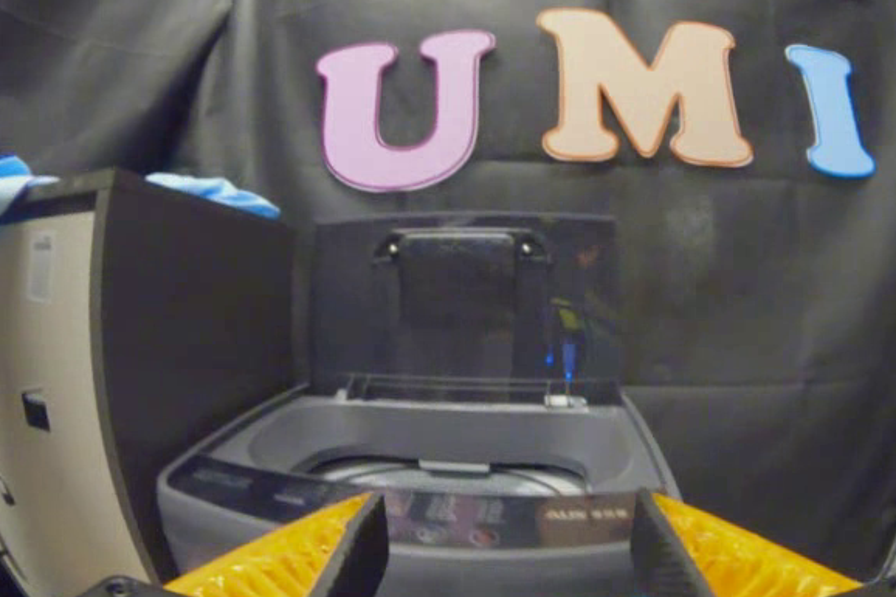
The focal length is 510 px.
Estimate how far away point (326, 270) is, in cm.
63.9
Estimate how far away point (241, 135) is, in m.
0.80
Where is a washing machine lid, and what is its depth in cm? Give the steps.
Position in the image: (465, 300)
Edges: (311, 305), (618, 309)
Size in the image = sqrt((618 - 311)**2 + (309 - 305)**2) = 307 px
Real size ~ 40.2 cm
Distance from the camera = focal length * real size / size in the image = 510 * 40.2 / 307 = 66.8 cm
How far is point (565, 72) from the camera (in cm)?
74.5
